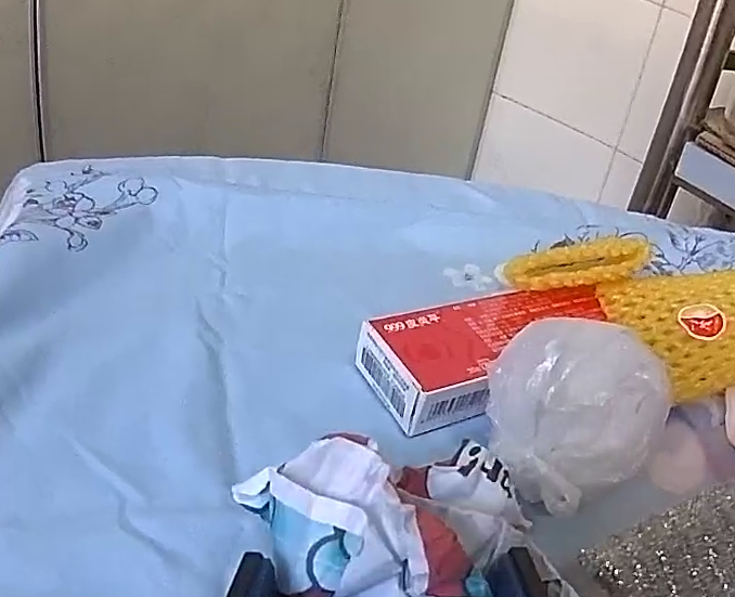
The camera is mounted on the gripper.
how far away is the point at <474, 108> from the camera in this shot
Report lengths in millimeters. 1112
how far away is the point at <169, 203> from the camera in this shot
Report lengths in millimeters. 311
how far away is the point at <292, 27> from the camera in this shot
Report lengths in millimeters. 766
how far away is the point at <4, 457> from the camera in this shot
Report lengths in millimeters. 190
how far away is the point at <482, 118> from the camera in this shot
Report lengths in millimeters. 1147
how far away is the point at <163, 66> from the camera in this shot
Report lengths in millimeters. 670
